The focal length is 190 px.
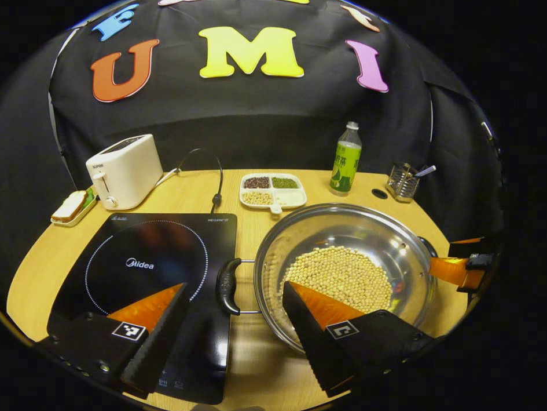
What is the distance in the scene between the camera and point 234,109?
1.692 ft

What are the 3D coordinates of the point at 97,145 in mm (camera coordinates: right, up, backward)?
(-670, 281, -441)

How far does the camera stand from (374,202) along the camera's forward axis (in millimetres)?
452

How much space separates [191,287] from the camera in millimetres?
186

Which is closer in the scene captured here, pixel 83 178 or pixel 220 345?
pixel 220 345

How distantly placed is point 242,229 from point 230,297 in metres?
0.19

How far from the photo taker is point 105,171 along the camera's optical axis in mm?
275

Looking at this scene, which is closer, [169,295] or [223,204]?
[169,295]

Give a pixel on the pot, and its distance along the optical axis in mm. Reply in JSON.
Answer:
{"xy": [342, 270], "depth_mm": 262}

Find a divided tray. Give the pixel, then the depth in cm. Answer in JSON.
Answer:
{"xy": [272, 191], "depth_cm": 44.9}

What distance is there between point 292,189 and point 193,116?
1.356 feet

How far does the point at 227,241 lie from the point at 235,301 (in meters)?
0.10

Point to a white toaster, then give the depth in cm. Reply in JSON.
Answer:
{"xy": [124, 170], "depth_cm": 30.9}

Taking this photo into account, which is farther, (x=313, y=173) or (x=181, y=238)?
(x=313, y=173)

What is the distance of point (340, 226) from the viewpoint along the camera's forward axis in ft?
1.01

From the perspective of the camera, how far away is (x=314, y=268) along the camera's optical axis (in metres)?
0.26

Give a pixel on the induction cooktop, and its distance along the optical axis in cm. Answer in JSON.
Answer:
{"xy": [148, 270], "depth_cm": 19.1}

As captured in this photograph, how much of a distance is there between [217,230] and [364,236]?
0.837 feet

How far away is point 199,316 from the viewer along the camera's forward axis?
0.15 meters

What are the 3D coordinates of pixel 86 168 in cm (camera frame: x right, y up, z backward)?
(-79.3, 19.6, -47.6)

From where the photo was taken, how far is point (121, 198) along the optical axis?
1.087 ft
